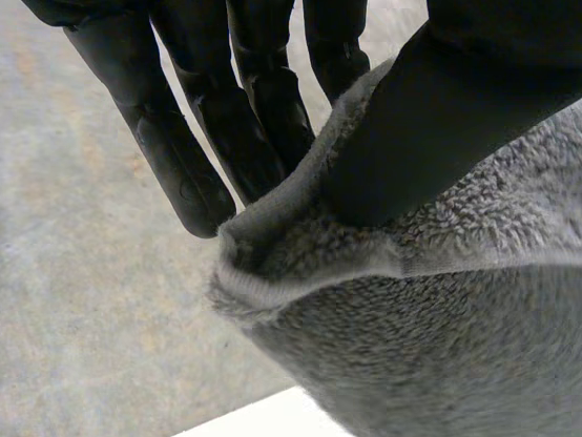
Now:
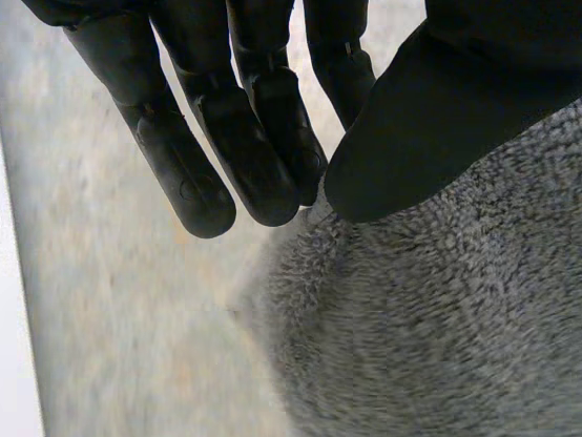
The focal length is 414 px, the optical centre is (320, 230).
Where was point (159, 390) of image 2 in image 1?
[9, 203]
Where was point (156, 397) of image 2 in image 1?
[7, 209]
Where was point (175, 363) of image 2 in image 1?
[25, 182]
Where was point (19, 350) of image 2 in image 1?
out of view
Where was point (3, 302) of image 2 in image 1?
out of view
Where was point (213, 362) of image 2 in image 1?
[61, 182]
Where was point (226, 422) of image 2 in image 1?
[74, 230]
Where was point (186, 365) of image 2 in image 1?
[35, 183]
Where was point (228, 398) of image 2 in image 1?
[75, 211]
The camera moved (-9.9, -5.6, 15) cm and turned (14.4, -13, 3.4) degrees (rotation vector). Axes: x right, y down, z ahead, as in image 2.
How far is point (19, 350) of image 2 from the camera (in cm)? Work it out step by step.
Match in image 1: out of view, so can't triangulate
Estimated depth ≈ 49.5 cm
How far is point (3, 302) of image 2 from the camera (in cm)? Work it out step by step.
Match in image 1: out of view, so can't triangulate
Estimated depth ≈ 50.5 cm
